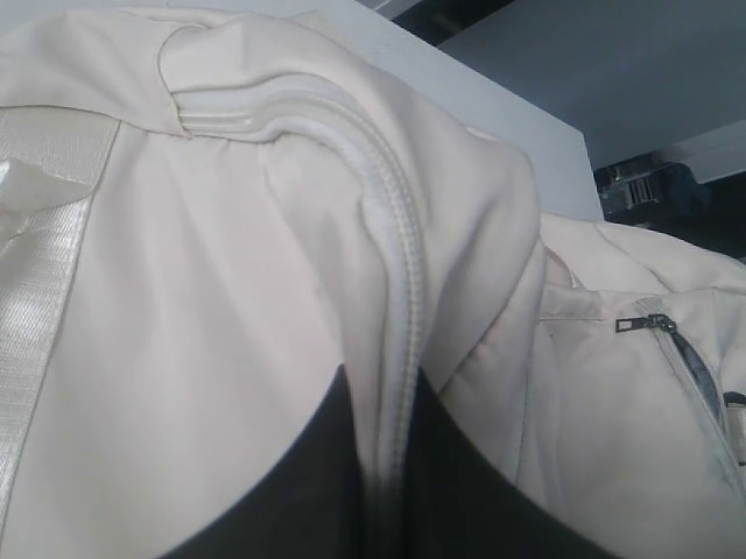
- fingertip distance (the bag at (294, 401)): 9.9 centimetres
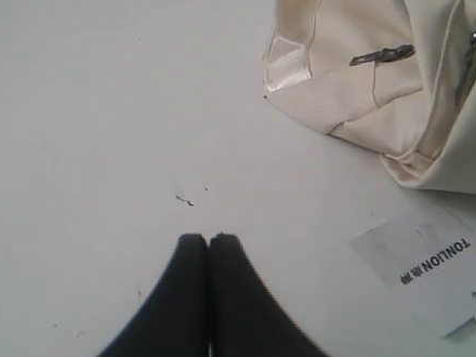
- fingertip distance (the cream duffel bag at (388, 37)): 26.8 centimetres
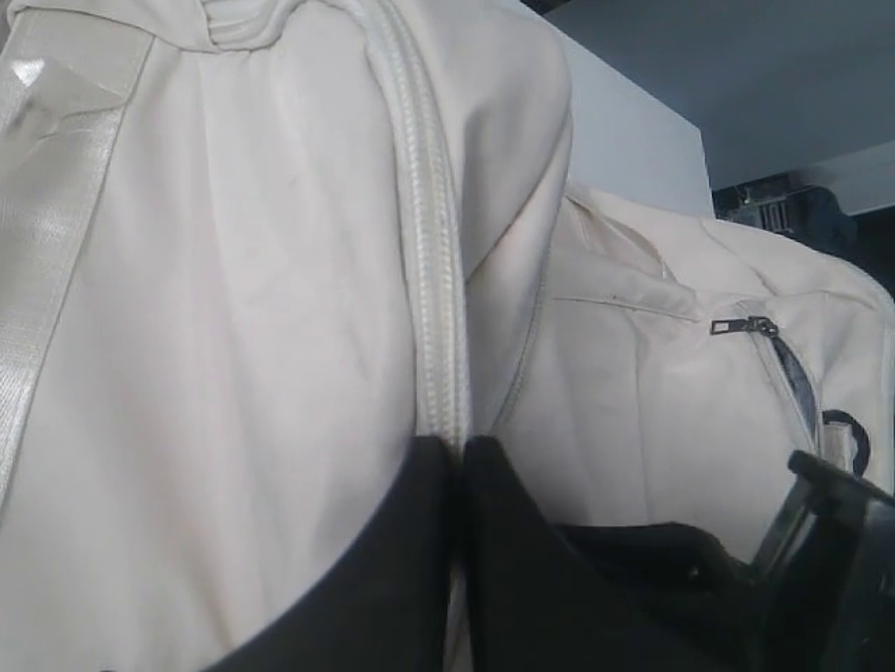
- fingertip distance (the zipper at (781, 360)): 33.0 centimetres
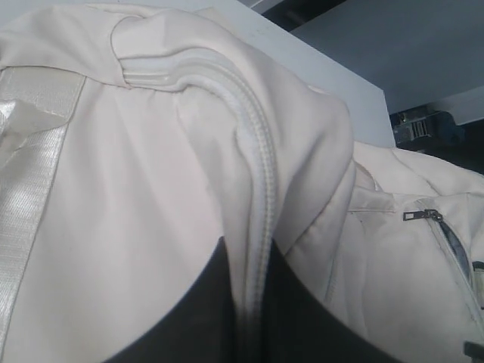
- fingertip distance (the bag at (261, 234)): 1.4 centimetres
